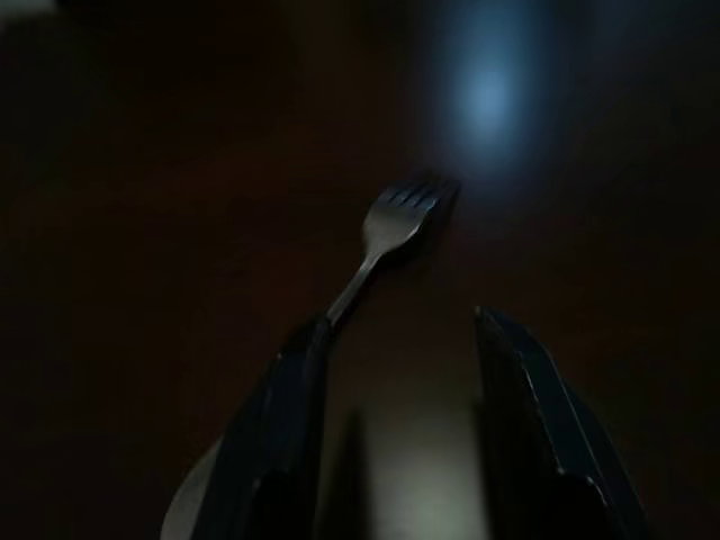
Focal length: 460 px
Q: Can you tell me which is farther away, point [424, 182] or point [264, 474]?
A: point [424, 182]
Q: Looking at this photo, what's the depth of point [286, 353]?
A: 85 millimeters
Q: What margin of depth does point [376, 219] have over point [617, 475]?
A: 116 millimeters
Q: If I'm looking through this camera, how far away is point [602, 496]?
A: 62 millimeters
